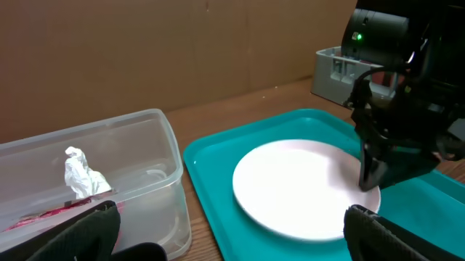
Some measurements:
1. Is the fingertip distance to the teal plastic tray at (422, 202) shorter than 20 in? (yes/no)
Yes
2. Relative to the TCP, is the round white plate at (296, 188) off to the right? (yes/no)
Yes
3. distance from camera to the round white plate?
About 12.8 in
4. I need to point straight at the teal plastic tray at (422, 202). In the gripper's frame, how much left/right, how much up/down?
Right 9.3 in, down 5.3 in
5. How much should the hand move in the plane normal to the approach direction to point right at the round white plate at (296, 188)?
Right 3.4 in, down 5.6 in
